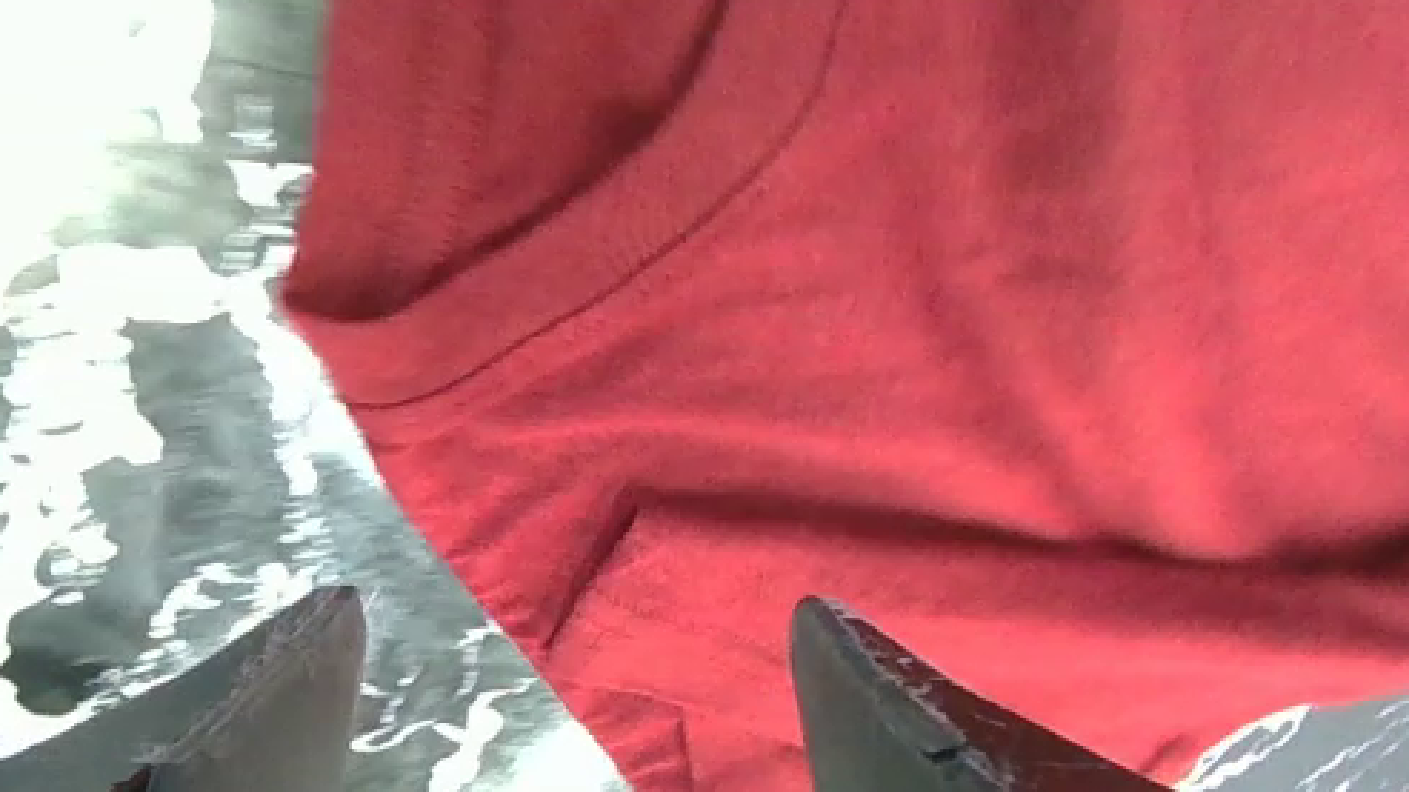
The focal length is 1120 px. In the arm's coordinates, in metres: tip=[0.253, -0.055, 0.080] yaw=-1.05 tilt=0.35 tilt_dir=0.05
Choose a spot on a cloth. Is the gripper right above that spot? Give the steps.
Cloth: pixel (938, 207)
Spot straight below the gripper: (521, 388)
Offset right in the picture ≈ 0.077 m
Offset up in the picture ≈ 0.032 m
Picture right, in the arm's axes = (cos(yaw), sin(yaw)) = (cos(-1.05), sin(-1.05)) = (0.498, -0.867)
Picture up, in the arm's axes = (-sin(yaw), cos(yaw)) = (0.867, 0.498)
Move = offset right × picture right + offset up × picture up = 0.077 × (0.498, -0.867) + 0.032 × (0.867, 0.498) = (0.066, -0.051) m
Target = tip + move = (0.253, -0.055) + (0.066, -0.051) = (0.319, -0.106) m
Length of the move = √(0.066² + (-0.051)²) = 0.083 m
Lined up (within 0.02 m)? 0.083 ≥ 0.02, so no
